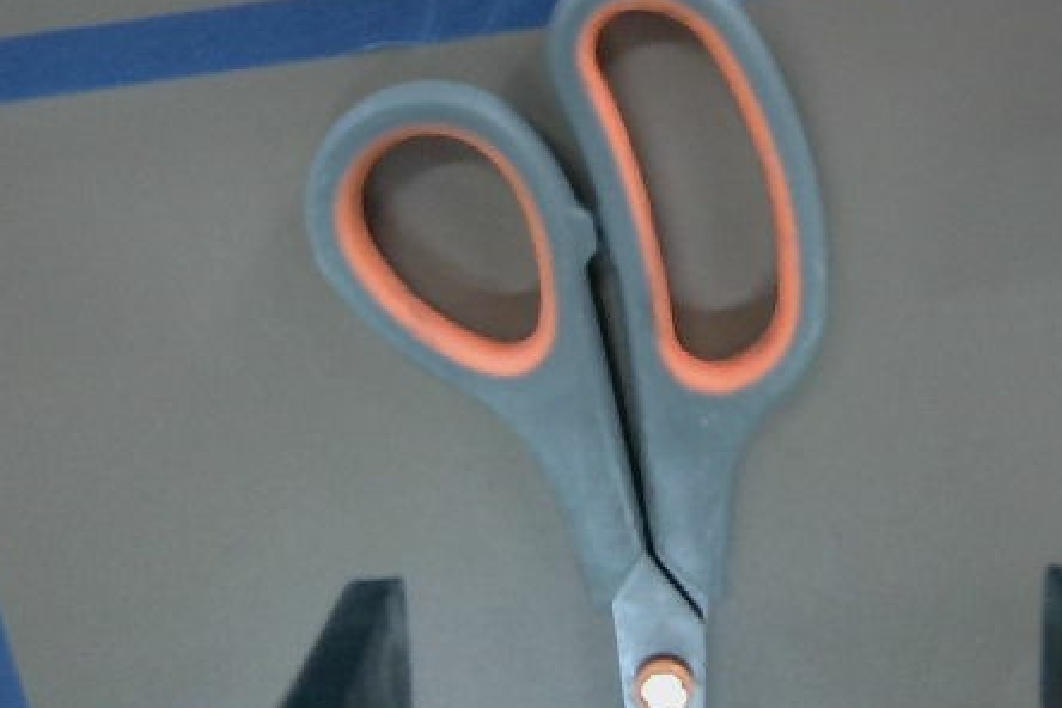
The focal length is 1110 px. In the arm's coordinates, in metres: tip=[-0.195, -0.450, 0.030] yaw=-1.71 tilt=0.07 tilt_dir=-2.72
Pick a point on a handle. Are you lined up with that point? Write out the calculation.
Handle: pixel (697, 407)
Where the gripper would land: (704, 535)
Error right in the image ≈ -0.001 m
Error up in the image ≈ 0.023 m
Image right, in the arm's axes = (cos(yaw), sin(yaw)) = (cos(-1.71), sin(-1.71)) = (-0.139, -0.990)
Image up, in the arm's axes = (-sin(yaw), cos(yaw)) = (0.990, -0.139)
Move = error right · image right + error up · image up = -0.001 · (-0.139, -0.990) + 0.023 · (0.990, -0.139) = (0.023, -0.002) m
Target = tip + move = (-0.195, -0.450) + (0.023, -0.002) = (-0.172, -0.452) m
Distance to move = √(0.023² + (-0.002)²) = 0.023 m
Lined up (within 0.02 m)? 0.023 ≥ 0.02, so no
